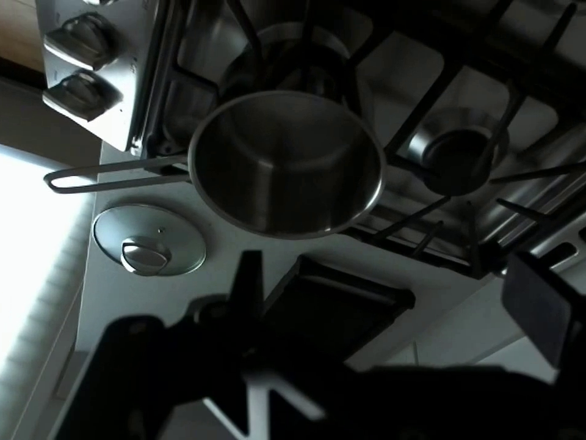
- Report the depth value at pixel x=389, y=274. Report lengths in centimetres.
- ~73.0 centimetres
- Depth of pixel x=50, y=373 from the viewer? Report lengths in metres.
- ~1.015 metres
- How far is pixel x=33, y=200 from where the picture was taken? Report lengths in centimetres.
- ~134.5 centimetres
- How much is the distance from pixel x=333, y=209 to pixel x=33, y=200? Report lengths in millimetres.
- ~1206 millimetres
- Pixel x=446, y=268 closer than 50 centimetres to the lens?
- No
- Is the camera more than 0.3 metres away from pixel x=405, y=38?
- Yes
